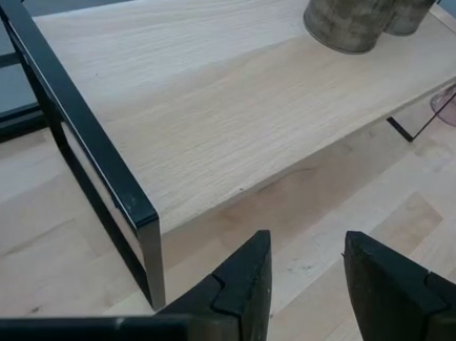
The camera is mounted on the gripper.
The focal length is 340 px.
Input: Is the cylinder at (349, 14) at a distance of less than 10 centimeters from the tips of the gripper fingers? True or false?
Output: False.
